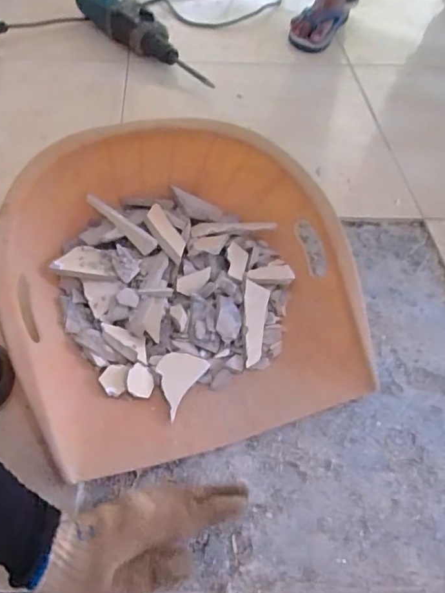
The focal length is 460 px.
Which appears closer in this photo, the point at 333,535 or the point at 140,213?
the point at 333,535

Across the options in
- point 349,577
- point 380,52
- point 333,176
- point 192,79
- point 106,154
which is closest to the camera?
point 349,577

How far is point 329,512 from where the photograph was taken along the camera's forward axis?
1.619ft

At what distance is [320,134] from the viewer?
0.927 metres

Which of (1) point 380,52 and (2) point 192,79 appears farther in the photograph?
(1) point 380,52

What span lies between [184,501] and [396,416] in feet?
0.939

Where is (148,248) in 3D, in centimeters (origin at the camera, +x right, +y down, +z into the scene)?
(-9.7, -6.3, 59.8)

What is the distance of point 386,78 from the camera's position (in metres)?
1.094

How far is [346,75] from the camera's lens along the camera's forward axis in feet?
3.319

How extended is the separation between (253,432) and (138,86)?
0.877 meters

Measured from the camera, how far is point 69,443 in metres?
0.476

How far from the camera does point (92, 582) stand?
36.1 cm

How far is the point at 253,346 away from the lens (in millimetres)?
577

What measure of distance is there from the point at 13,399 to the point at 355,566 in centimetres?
40.2

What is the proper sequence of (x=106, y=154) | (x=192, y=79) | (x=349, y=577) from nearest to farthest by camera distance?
1. (x=349, y=577)
2. (x=106, y=154)
3. (x=192, y=79)

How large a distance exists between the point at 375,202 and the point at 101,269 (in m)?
0.475

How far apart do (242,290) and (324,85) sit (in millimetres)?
608

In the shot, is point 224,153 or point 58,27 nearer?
point 224,153

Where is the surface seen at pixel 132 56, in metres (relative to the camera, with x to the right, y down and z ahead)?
(-0.206, -0.547, 1.036)

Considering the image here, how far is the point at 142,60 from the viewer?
40.49 inches

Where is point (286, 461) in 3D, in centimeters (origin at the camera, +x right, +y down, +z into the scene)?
(6.8, 18.1, 52.0)

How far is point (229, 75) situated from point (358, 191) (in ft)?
1.340

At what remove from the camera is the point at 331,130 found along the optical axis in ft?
3.051
